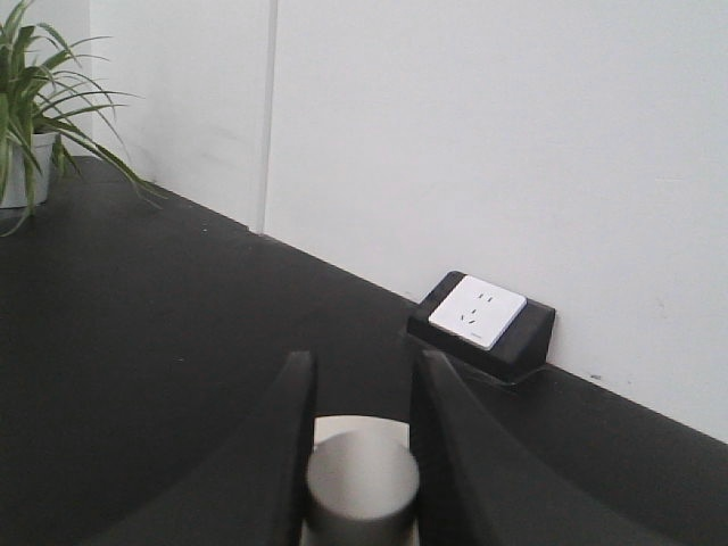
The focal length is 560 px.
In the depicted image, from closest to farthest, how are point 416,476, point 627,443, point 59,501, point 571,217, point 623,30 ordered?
point 416,476, point 59,501, point 627,443, point 623,30, point 571,217

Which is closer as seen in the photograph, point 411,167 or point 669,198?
point 669,198

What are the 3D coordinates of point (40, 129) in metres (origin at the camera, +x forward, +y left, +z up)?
(1.026, 0.585, 0.226)

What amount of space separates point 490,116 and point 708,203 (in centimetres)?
25.2

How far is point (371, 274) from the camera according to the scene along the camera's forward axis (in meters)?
0.851

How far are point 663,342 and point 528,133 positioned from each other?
0.266 meters

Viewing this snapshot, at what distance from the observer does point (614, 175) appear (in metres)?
0.583

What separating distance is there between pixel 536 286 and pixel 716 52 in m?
0.293

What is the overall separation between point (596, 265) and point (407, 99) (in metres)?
0.328

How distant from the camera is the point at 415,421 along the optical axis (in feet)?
0.379

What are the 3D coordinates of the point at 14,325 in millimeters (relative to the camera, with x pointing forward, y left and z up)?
(603, 372, -78)

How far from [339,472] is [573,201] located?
1.905ft

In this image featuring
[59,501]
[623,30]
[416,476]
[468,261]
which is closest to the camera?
[416,476]

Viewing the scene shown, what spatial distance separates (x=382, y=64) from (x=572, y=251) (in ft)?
1.198

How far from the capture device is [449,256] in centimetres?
74.5

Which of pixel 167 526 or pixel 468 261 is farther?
pixel 468 261

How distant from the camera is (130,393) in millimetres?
512

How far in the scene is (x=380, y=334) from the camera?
68.0 centimetres

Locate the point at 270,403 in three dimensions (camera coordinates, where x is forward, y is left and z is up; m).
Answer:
(0.097, 0.016, -0.026)

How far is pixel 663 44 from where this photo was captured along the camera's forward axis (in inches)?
21.15

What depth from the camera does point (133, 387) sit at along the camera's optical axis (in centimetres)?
52.0

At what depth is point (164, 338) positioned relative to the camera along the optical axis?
0.614m

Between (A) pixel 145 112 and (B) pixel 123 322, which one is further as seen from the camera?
(A) pixel 145 112
